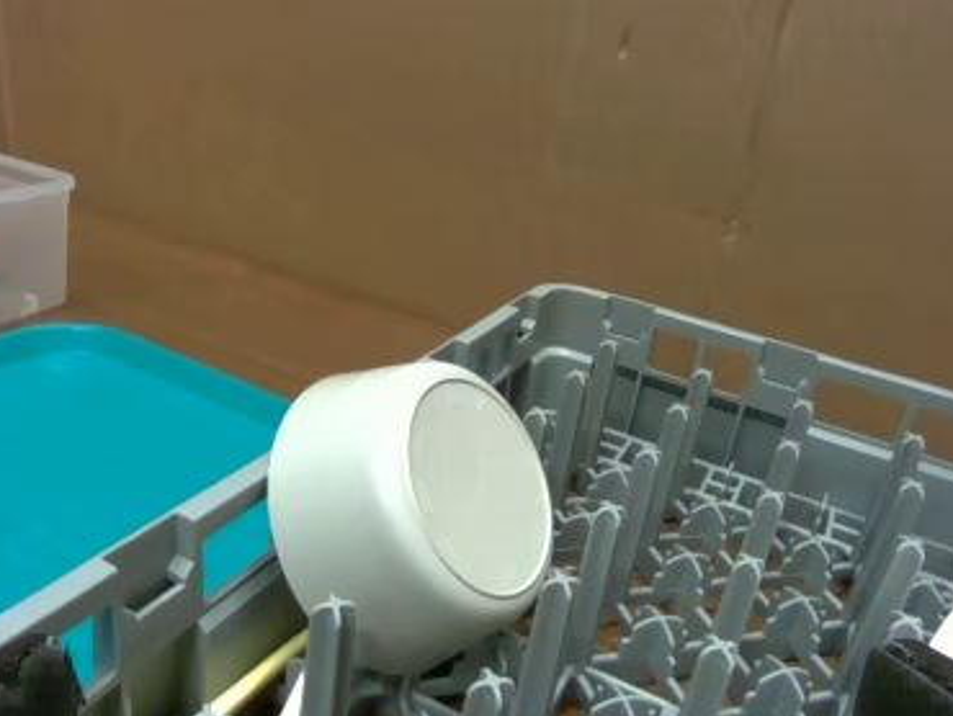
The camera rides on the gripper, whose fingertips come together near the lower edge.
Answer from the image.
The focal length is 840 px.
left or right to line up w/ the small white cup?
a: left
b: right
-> a
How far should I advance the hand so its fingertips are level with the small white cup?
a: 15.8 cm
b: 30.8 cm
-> a
